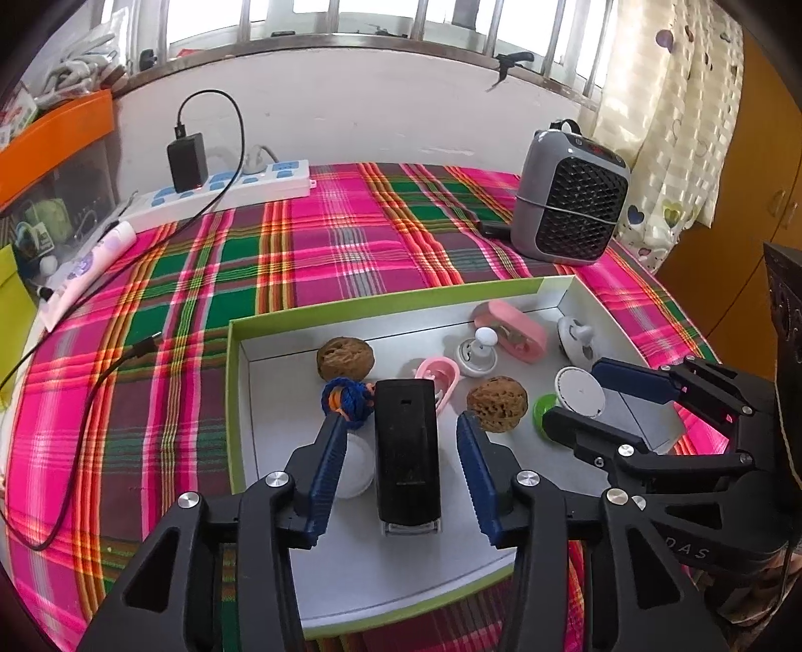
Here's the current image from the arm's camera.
Query: Which way, left or right, should the black flip case at (406, 447) be dragged across the image to reach the green-rimmed box at (235, 381)?
Result: left
Query: Given a 60 millimeters finger opening, is the black flip case at (406, 447) narrow enough?
Result: yes
